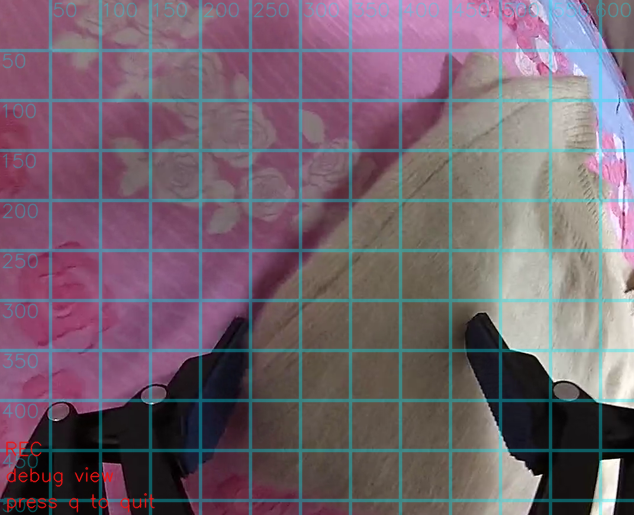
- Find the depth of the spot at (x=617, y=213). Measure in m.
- Around 0.292 m
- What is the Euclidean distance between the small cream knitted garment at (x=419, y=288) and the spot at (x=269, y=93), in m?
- Around 0.088 m
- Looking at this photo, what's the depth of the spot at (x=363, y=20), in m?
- Around 0.145 m
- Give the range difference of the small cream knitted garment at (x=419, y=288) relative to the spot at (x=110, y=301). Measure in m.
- Around 0.023 m
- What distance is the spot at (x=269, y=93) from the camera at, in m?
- Around 0.122 m
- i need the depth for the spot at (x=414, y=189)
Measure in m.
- Around 0.121 m
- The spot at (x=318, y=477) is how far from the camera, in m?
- Around 0.107 m
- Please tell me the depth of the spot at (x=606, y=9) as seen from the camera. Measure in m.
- Around 0.317 m
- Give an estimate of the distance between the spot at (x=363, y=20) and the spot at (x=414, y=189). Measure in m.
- Around 0.093 m
